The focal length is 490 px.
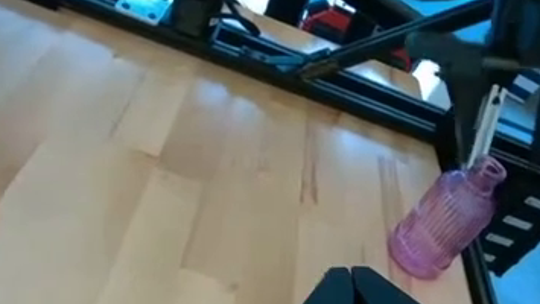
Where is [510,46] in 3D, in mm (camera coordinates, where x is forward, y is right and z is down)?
(365, 180, -79)

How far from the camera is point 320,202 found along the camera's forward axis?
1.614 feet

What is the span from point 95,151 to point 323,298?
15.45 inches

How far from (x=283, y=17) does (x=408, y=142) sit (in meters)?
0.439

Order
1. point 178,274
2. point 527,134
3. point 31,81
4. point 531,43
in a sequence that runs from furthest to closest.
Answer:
1. point 527,134
2. point 31,81
3. point 178,274
4. point 531,43

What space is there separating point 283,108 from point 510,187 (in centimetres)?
34.9

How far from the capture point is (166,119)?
50.6cm

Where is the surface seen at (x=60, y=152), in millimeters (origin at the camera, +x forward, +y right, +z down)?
(426, -176, 2)

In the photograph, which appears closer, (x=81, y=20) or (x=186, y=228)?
(x=186, y=228)

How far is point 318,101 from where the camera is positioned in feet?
2.070

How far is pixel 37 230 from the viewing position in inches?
14.32

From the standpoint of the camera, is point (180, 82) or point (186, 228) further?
point (180, 82)

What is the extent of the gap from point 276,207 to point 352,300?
384mm

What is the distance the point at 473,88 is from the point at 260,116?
254 mm

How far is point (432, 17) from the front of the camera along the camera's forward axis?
56.0cm

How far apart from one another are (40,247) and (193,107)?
0.231 meters

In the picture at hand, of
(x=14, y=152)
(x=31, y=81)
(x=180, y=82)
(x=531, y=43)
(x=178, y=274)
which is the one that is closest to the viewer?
(x=531, y=43)

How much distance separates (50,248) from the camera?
35.6cm

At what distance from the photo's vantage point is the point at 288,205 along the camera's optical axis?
474 mm

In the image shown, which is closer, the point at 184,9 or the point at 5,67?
the point at 5,67

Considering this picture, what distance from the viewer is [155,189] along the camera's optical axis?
0.432 metres

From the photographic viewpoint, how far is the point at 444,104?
0.731 meters

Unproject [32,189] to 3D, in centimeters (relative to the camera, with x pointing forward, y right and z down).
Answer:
(38.9, -18.3, 3.0)
